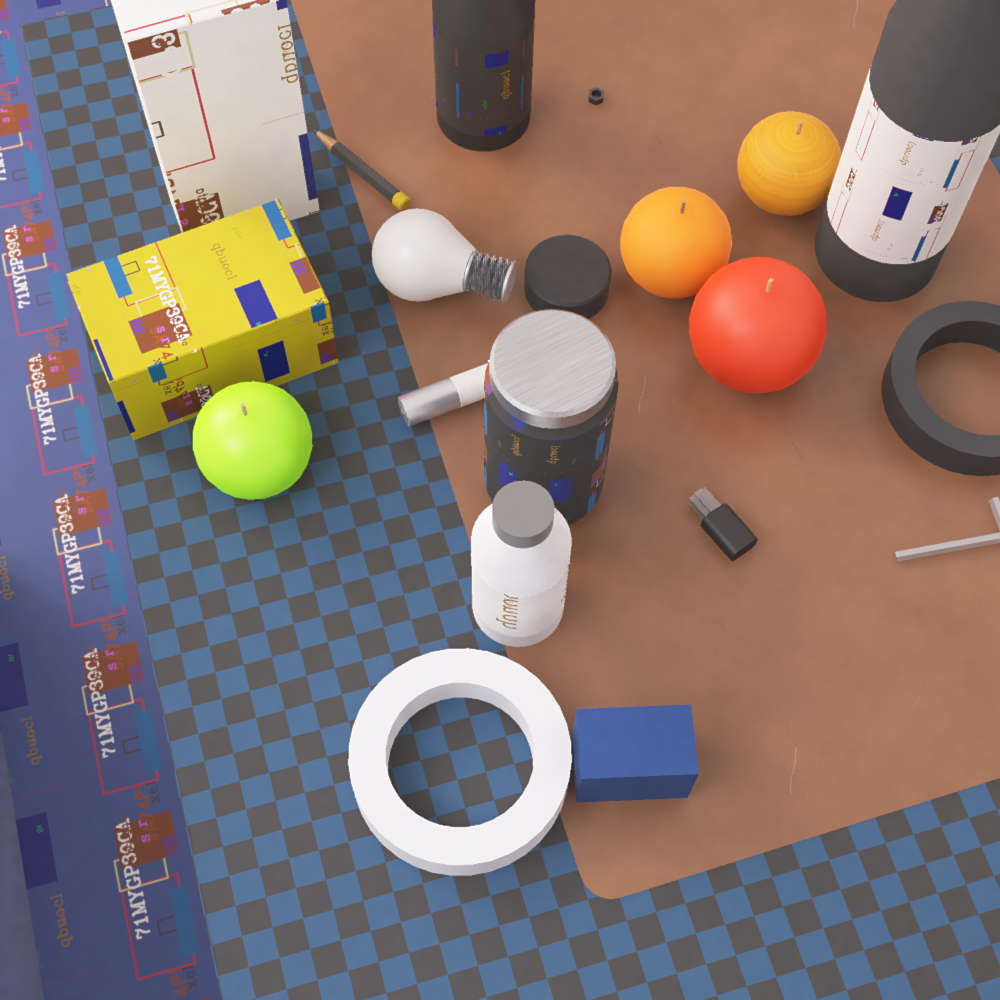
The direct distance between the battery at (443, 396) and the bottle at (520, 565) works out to 7 inches.
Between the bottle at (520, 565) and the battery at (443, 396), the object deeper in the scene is the battery.
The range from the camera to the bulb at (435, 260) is 35 inches.
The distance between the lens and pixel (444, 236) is 35 inches.
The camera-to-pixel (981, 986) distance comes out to 30 inches.
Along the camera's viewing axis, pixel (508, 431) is 30 inches out.
